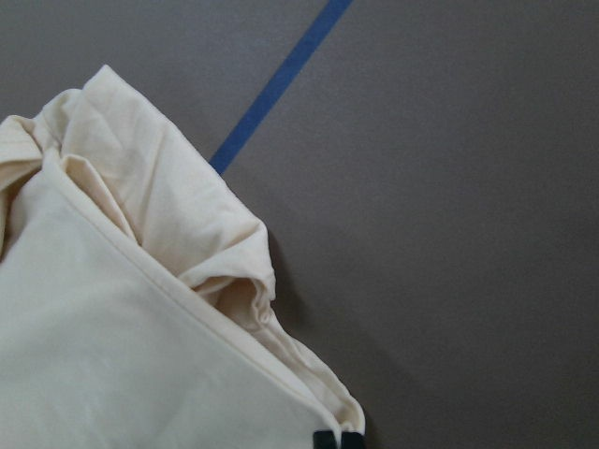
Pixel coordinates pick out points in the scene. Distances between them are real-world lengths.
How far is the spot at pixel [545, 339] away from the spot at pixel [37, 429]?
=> About 8.2 inches apart.
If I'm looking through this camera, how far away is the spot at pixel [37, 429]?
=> 7.4 inches or so.
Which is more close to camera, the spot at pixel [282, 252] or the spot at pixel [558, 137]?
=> The spot at pixel [558, 137] is nearer.
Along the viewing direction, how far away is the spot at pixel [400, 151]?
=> The depth is 7.0 inches.
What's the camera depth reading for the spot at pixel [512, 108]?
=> About 6.6 inches.
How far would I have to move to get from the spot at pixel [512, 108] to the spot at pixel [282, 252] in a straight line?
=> Straight line: 4.3 inches.
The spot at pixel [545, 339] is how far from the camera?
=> The depth is 5.9 inches.
